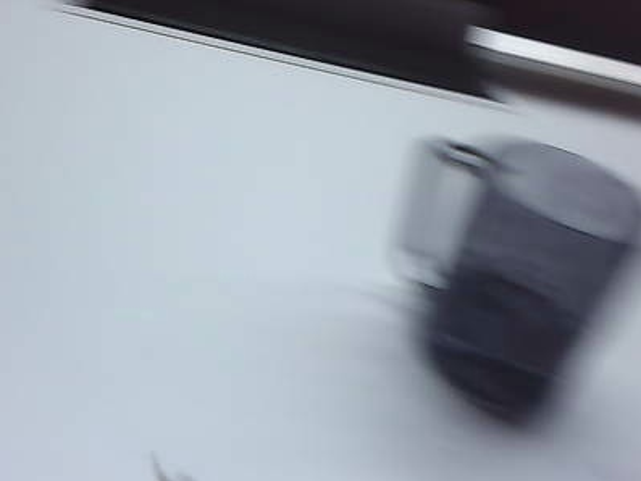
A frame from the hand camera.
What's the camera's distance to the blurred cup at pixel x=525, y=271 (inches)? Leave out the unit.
11.4

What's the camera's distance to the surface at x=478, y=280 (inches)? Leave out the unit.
12.0

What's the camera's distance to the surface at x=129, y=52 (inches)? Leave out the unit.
21.1

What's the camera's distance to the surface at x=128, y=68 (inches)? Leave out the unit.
20.2

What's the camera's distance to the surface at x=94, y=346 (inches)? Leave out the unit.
11.6

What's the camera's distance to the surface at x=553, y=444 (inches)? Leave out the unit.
12.7

